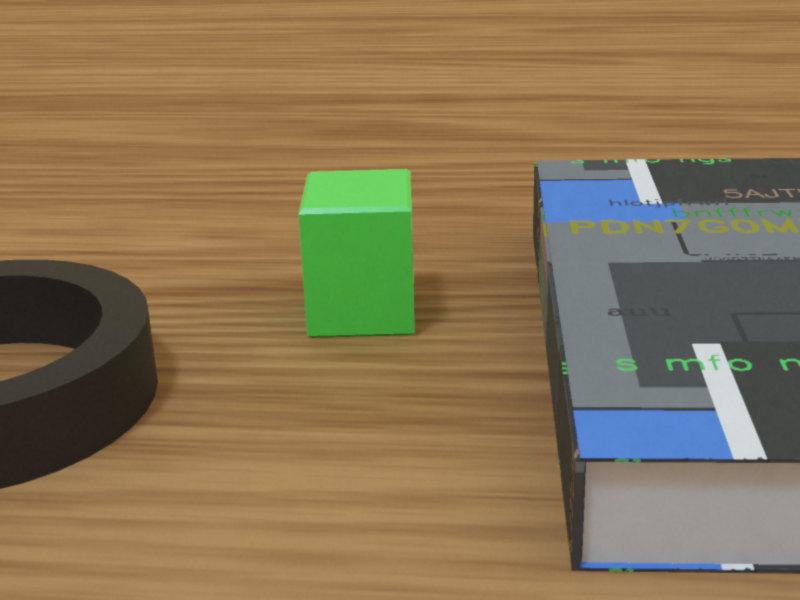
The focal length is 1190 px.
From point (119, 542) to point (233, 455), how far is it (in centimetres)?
4.4

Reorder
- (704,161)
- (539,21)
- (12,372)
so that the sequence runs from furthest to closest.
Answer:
1. (539,21)
2. (704,161)
3. (12,372)

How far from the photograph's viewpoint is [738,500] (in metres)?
0.262

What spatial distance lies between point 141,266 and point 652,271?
0.194 meters

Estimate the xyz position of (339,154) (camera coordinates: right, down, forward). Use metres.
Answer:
(-0.028, -0.068, 0.557)

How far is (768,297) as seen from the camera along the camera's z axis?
0.329 meters

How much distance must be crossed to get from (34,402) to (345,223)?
0.110 meters

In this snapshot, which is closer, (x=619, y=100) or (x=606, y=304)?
(x=606, y=304)

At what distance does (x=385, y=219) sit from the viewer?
364 millimetres

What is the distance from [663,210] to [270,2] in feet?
1.914

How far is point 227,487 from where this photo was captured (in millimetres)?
306

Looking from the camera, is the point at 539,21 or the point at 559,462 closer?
the point at 559,462

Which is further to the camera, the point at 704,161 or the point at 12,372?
the point at 704,161

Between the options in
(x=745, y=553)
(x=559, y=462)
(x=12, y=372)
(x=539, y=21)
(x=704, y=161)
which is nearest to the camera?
(x=745, y=553)

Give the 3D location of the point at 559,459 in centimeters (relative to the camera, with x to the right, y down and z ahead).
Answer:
(4.2, 4.2, 31.0)

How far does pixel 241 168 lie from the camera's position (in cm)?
54.3

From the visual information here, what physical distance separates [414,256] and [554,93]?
23.7 centimetres

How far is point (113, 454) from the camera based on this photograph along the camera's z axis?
32.2 centimetres

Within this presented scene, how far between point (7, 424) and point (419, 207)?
0.745 ft

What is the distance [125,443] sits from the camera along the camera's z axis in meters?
0.327

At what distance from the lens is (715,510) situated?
26.3 centimetres

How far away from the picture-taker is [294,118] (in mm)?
615

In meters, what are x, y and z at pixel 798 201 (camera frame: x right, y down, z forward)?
(0.133, -0.033, 0.396)
